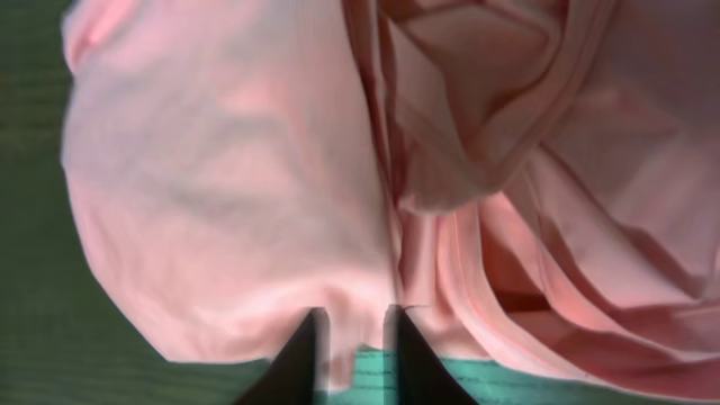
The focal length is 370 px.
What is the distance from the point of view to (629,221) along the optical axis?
0.503 ft

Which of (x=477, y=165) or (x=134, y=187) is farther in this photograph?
(x=134, y=187)

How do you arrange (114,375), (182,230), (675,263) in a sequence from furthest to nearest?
(114,375)
(182,230)
(675,263)

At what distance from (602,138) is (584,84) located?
24 millimetres

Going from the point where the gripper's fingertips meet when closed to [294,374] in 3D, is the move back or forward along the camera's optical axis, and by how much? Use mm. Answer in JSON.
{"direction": "back", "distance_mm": 30}

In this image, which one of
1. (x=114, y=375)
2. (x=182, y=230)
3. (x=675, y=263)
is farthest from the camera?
(x=114, y=375)

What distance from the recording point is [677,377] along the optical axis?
15.5 cm

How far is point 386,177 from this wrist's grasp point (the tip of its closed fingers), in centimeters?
10.0

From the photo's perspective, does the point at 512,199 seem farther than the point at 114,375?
No

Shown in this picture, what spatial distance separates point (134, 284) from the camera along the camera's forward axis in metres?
0.22

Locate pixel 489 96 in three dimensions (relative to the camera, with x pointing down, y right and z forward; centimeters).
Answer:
(-4.8, 6.1, 16.6)

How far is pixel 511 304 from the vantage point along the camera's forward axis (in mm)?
174

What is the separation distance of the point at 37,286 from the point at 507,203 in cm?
30.7

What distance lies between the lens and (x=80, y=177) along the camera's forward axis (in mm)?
222

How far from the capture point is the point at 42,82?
230 millimetres

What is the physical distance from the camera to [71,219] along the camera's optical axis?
0.23 metres

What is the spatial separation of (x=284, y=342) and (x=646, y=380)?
17.5 centimetres

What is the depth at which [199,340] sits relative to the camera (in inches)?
8.58

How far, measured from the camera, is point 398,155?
180 millimetres

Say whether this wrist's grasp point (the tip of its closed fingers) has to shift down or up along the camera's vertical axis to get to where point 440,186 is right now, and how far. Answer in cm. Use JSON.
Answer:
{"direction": "up", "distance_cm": 4.2}

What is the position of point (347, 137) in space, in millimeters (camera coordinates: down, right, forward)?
(-31, -5, 182)

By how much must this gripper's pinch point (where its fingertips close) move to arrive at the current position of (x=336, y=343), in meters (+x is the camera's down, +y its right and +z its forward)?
(0.043, -0.010, 0.104)

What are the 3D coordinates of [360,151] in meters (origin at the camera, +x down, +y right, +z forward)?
(-0.024, 0.002, 0.181)

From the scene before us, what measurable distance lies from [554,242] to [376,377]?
114mm

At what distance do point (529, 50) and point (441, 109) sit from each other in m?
0.04

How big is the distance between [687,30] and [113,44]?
10.95 inches
